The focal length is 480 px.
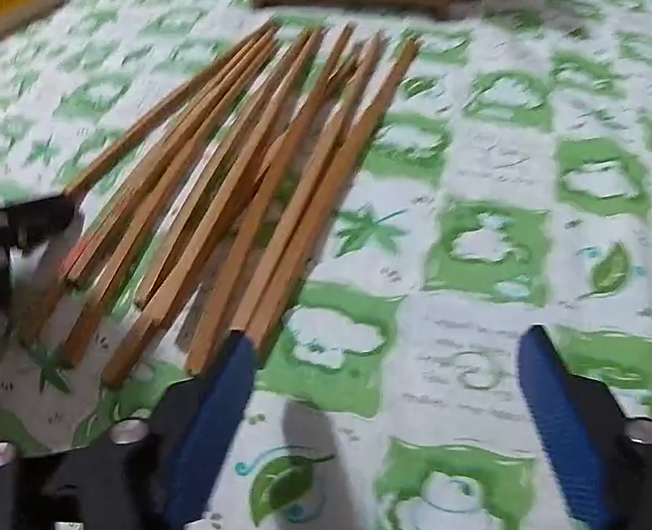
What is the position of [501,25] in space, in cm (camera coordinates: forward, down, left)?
(25.8, -15.0, -10.8)

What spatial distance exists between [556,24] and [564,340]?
0.23 metres

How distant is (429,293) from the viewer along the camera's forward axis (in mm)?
157

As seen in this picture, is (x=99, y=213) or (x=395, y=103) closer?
(x=99, y=213)

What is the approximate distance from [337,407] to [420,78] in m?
0.17

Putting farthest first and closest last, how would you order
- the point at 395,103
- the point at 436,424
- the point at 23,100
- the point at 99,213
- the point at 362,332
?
the point at 23,100
the point at 395,103
the point at 99,213
the point at 362,332
the point at 436,424

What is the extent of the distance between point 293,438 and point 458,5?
285 millimetres

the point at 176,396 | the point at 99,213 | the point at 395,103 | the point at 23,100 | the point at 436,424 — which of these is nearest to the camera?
the point at 176,396

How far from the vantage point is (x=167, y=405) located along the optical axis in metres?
0.09

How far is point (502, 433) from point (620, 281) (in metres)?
0.07

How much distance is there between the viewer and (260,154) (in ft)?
0.67

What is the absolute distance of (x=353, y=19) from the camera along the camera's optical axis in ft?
0.91

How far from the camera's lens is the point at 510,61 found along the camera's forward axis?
0.23 m

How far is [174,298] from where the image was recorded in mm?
162

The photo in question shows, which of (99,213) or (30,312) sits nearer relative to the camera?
(30,312)

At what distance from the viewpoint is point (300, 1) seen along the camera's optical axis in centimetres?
30.0

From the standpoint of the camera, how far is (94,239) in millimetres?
181

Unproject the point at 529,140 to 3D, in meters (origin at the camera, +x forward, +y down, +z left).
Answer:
(0.194, -0.055, -0.090)

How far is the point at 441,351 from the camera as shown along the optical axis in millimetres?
144

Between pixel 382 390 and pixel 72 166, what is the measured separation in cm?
18.5

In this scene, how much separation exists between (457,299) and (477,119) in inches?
3.87

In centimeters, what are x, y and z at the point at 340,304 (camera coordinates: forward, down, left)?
(15.8, 1.3, -0.5)

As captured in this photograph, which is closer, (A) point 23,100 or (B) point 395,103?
(B) point 395,103
